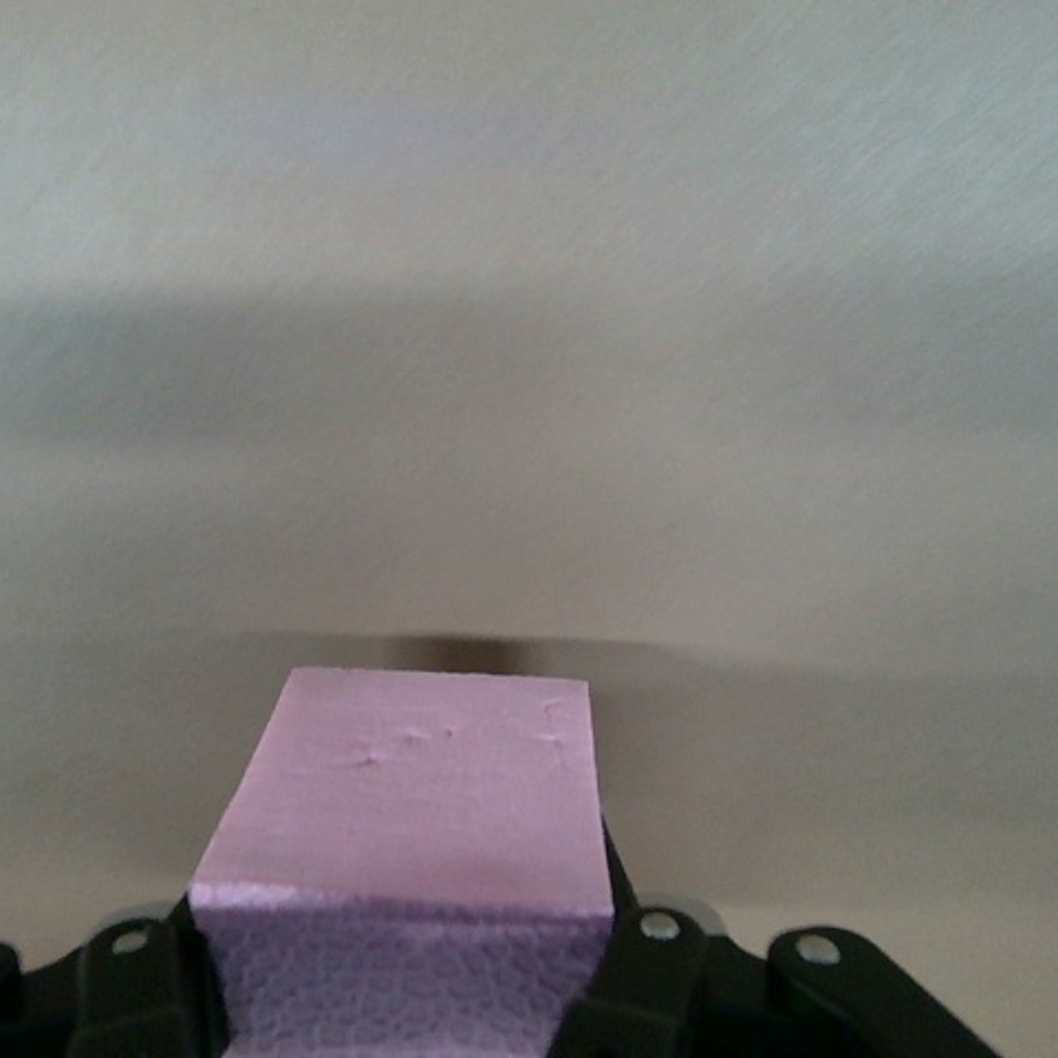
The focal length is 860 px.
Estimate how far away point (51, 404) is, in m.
0.190
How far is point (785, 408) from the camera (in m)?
0.174
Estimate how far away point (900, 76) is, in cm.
15.4
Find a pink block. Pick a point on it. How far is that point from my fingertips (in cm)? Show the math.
Where the fingertips would meet: pixel (423, 843), depth ≈ 16.4 cm
Pink block: pixel (402, 891), depth ≈ 11.5 cm
Ahead = object depth - fingertip depth = 11.5 - 16.4 = -4.9 cm
Right of the fingertips ≈ 0.0 cm
Down from the fingertips ≈ -1.1 cm
Distance = √(ahead² + right² + down²) = √((-4.9)² + 0.0² + (-1.1)²) = 5.0 cm
